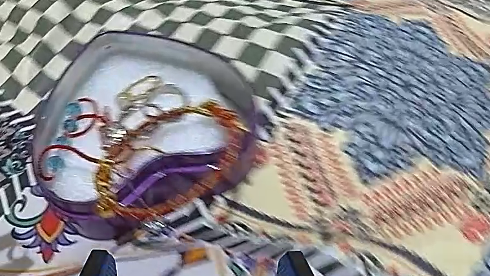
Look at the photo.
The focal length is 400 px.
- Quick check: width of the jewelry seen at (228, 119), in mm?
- About 39 millimetres
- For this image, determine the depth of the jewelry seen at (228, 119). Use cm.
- About 16 centimetres
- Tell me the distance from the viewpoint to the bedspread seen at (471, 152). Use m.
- About 0.16 metres
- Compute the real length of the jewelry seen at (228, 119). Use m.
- About 0.06 metres
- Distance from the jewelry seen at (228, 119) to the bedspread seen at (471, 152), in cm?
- About 12 centimetres
